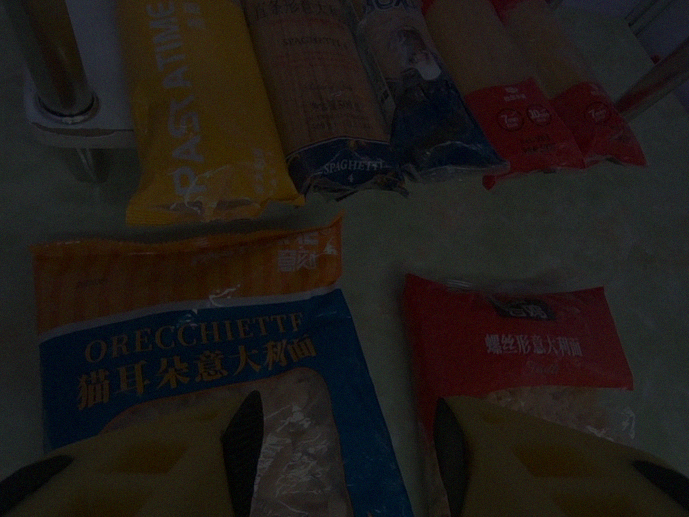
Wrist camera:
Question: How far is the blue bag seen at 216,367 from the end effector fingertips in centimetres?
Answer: 14.6 cm

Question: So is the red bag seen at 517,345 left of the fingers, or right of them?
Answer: right

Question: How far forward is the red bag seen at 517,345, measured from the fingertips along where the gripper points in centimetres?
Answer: 15.1 cm

